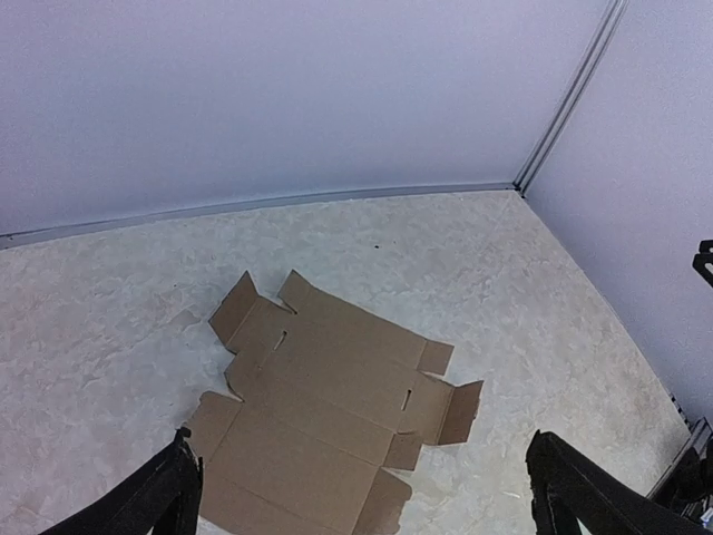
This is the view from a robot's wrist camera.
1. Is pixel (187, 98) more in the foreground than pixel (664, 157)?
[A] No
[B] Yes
[B] Yes
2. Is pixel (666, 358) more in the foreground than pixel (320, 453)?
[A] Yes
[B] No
[B] No
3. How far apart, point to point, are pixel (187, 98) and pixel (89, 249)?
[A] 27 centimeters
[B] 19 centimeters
[A] 27 centimeters
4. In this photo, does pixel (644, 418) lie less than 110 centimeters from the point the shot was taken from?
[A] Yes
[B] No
[A] Yes
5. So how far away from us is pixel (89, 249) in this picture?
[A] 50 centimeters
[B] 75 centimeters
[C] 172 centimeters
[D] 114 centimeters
[A] 50 centimeters
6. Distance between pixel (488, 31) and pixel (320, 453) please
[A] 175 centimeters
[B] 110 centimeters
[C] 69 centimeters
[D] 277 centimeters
[C] 69 centimeters
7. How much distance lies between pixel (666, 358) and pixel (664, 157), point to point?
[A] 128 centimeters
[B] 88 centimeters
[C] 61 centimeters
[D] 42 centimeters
[D] 42 centimeters
